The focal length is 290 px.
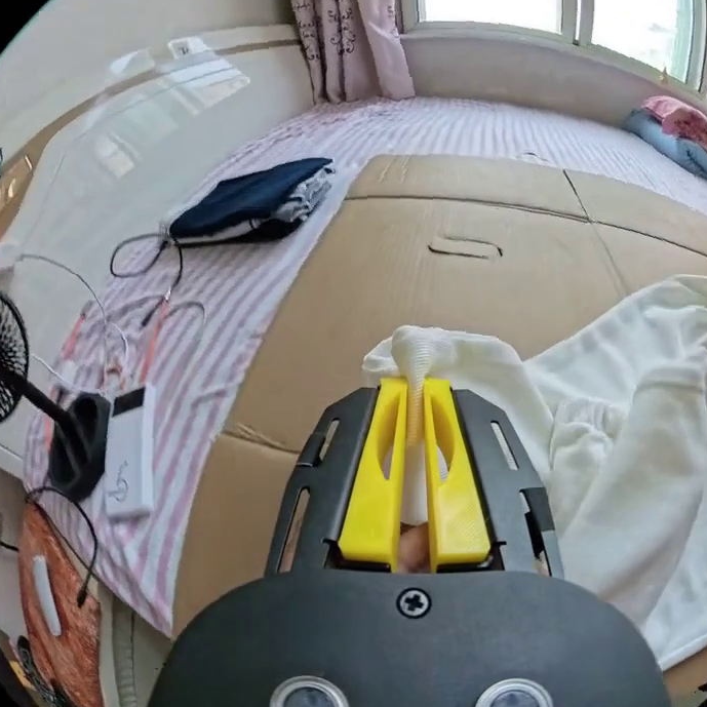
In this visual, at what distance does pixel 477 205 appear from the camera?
468mm

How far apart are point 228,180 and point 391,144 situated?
48.9 centimetres

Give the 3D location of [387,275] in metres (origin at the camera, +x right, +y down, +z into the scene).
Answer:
(0.045, -0.109, 0.396)

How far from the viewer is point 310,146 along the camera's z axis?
85.7cm

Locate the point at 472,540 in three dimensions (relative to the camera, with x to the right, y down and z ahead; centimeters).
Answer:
(2.7, 4.5, 5.6)

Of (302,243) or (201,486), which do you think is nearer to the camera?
(201,486)

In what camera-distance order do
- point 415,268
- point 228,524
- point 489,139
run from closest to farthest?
point 228,524 → point 415,268 → point 489,139

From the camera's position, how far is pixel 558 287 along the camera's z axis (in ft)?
1.068

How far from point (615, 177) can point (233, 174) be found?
3.814 ft

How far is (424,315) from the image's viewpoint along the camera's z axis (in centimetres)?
34.0

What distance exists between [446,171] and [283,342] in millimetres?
526

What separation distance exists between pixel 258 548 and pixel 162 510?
159mm

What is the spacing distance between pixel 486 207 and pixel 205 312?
1.716ft

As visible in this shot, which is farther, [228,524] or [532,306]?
[532,306]

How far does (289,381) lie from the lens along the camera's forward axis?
329 mm

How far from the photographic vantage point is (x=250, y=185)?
0.597 m

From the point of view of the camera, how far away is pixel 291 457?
0.276m

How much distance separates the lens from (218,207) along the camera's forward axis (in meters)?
0.558

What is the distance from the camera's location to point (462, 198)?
48.8 centimetres

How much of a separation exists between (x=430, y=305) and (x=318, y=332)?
143 mm

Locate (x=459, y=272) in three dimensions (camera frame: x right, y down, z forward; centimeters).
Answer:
(14.2, -11.4, 37.3)

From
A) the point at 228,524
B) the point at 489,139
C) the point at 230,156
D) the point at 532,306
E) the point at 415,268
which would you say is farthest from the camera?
the point at 230,156

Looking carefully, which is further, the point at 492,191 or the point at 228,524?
the point at 492,191
